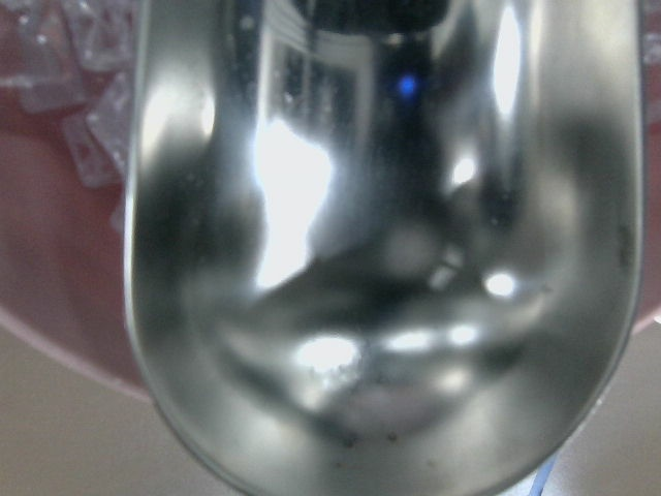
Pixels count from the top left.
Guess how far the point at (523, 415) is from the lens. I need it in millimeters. 100 millimeters
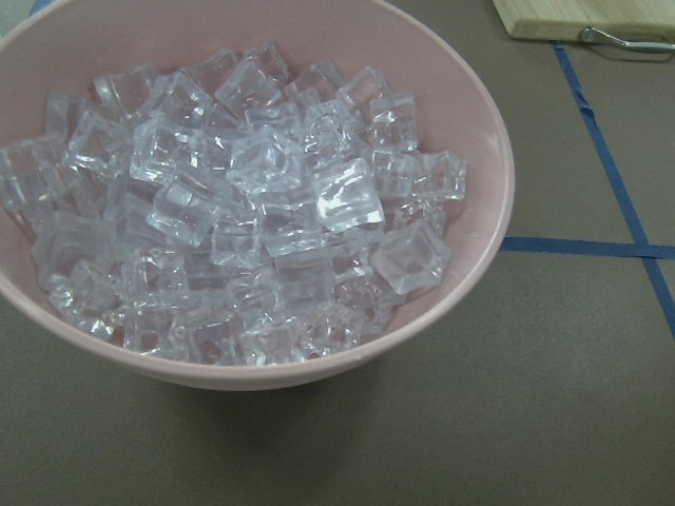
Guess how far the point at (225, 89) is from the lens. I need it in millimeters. 242 millimeters
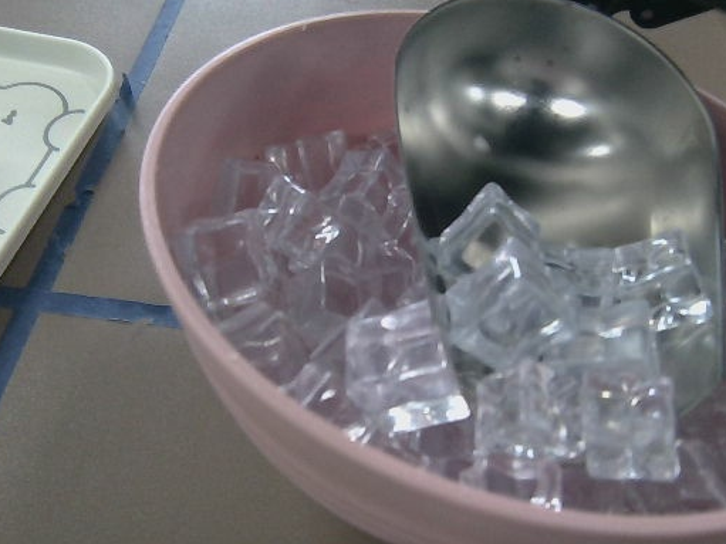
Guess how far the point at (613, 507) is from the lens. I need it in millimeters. 145 millimeters
